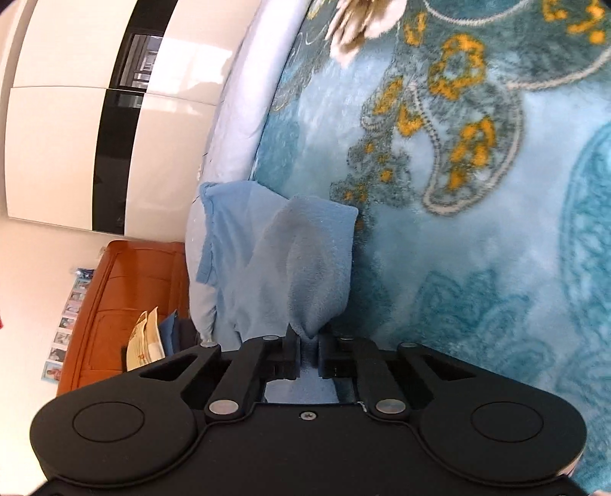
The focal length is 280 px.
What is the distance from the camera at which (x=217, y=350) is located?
0.086 meters

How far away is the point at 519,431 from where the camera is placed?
0.039 meters

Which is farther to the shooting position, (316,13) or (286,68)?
(286,68)

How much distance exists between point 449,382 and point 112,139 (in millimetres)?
2131

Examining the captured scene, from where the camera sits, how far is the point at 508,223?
3.19 inches

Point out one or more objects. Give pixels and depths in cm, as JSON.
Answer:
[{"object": "orange wooden cabinet", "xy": [114, 298], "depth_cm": 121.3}, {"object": "blanket", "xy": [477, 248], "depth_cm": 9.2}]

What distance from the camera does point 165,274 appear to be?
1479 mm

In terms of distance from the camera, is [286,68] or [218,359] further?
[286,68]

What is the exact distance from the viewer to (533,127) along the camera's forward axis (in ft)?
0.227

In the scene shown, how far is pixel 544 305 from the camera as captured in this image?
0.216 ft

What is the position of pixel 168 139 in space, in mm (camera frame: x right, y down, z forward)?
(-942, -775, 1615)

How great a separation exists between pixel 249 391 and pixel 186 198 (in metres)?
2.047

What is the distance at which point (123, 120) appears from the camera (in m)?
1.429

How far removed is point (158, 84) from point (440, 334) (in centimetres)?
199.9

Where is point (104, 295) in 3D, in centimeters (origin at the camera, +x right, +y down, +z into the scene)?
(-108.4, 21.3, 120.5)

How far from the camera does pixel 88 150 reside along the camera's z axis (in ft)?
4.677

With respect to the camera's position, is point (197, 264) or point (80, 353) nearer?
point (197, 264)

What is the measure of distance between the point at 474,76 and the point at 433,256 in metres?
0.083
